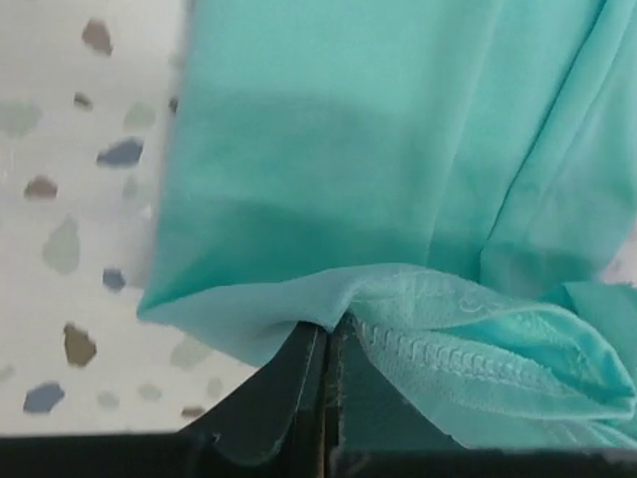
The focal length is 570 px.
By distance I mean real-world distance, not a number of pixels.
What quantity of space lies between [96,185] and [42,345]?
6.7 cm

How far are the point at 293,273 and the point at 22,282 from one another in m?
0.101

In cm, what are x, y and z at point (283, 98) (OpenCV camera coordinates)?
(-1.3, -5.3, 21.5)

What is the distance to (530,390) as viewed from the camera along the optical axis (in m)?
0.183

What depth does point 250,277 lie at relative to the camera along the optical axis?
235 millimetres

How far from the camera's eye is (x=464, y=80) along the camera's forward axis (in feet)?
0.768

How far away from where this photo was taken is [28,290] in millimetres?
213

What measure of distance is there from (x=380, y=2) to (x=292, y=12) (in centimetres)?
3.6

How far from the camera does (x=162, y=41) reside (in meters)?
0.196

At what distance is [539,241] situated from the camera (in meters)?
0.278

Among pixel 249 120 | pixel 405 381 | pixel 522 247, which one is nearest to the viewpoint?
pixel 405 381

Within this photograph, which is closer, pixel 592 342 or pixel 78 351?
pixel 592 342

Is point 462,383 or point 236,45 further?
point 236,45

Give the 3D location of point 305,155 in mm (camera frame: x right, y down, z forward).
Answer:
(-5, -33, 225)

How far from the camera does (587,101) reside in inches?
10.01

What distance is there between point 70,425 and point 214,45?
163mm

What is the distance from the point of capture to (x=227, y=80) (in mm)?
206

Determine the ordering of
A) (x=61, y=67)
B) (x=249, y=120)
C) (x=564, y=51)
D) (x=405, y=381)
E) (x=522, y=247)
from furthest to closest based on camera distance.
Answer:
(x=522, y=247), (x=564, y=51), (x=249, y=120), (x=61, y=67), (x=405, y=381)

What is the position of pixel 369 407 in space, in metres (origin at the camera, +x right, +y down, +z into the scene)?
(0.008, 0.025, 0.085)

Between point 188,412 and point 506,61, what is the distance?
209mm

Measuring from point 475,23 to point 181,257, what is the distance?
15.2 cm

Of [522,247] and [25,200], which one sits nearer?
[25,200]

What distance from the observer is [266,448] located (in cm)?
6.7
